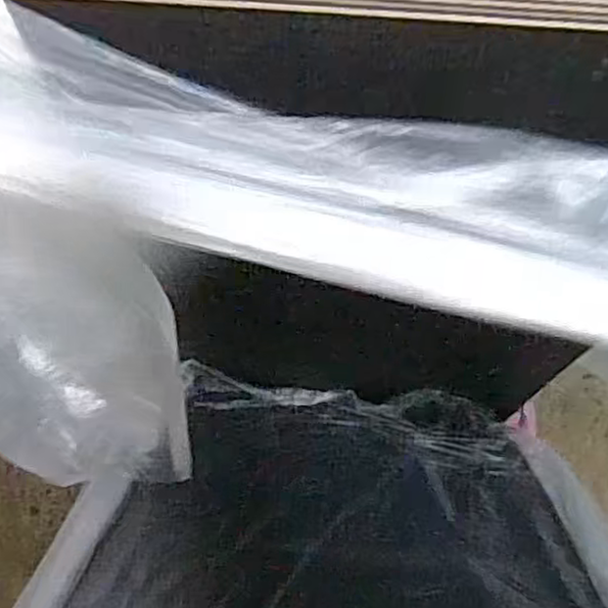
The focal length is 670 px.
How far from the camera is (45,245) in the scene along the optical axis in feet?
1.045

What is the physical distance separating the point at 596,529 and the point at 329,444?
0.173 metres

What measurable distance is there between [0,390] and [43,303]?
0.045 m

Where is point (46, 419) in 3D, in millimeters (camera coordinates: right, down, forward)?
(-126, 58, 323)

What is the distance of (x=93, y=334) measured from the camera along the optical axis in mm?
338

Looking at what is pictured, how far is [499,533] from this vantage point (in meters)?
0.350

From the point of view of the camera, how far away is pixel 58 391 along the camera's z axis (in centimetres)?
32.7

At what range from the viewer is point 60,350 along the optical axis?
32.7 cm

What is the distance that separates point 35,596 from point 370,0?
0.874 ft

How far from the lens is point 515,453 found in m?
0.453

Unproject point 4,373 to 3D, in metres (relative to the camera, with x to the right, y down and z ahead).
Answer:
(-0.138, 0.034, 0.309)

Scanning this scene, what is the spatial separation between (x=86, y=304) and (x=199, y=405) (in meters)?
0.164

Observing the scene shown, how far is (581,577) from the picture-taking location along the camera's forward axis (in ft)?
1.016

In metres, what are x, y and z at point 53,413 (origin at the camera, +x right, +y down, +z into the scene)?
(-0.123, 0.056, 0.325)

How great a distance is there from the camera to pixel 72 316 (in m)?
0.331

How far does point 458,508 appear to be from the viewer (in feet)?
1.225
